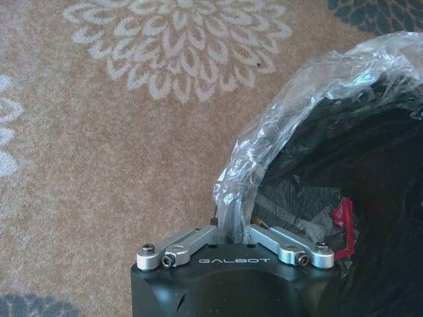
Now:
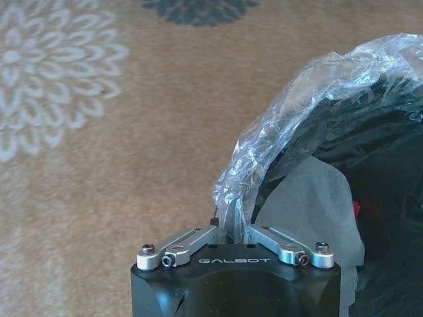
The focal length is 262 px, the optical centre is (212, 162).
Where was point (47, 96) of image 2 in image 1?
[207, 50]
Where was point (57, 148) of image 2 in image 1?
[205, 104]
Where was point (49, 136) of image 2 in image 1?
[200, 90]
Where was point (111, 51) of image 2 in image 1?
[275, 27]
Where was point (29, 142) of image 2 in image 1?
[181, 89]
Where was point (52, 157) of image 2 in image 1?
[198, 111]
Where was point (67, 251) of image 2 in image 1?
[189, 205]
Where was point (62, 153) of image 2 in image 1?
[208, 110]
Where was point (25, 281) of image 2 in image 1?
[147, 218]
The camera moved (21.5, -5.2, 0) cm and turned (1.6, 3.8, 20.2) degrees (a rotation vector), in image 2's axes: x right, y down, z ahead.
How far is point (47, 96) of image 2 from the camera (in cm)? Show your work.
In image 1: (207, 50)
Lens distortion: small
With the camera's turn undone = (207, 50) rotated by (-1.6, -3.8, -20.2) degrees = (153, 69)
Shift in x = 153 - 47 = 106 px
Pixels from centre = 153 - 212 = -59 px
Depth = (focal length * move right - pixels from centre * move ahead) / shift = (262 * 21.5 - (-59) * 0) / 106 = (5633 - 0) / 106 = 5633 / 106 = 53.1 cm
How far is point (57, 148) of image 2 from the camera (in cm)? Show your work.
In image 1: (205, 104)
Lens distortion: small
With the camera's turn undone = (205, 104) rotated by (-1.6, -3.8, -20.2) degrees = (170, 120)
Shift in x = 170 - 57 = 113 px
Pixels from centre = 170 - 212 = -42 px
Depth = (focal length * move right - pixels from centre * move ahead) / shift = (262 * 21.5 - (-42) * 0) / 113 = (5633 - 0) / 113 = 5633 / 113 = 49.8 cm
